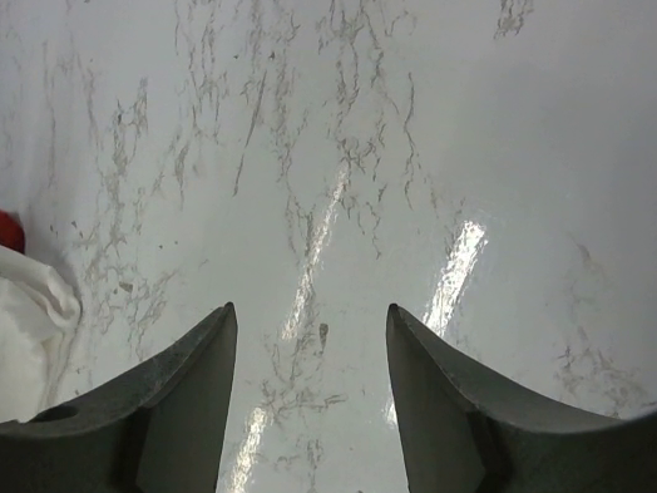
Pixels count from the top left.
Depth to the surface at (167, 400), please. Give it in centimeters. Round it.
8

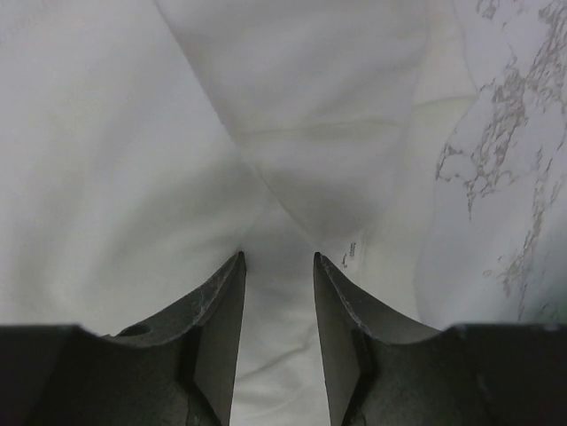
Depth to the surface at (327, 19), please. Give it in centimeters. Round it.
14

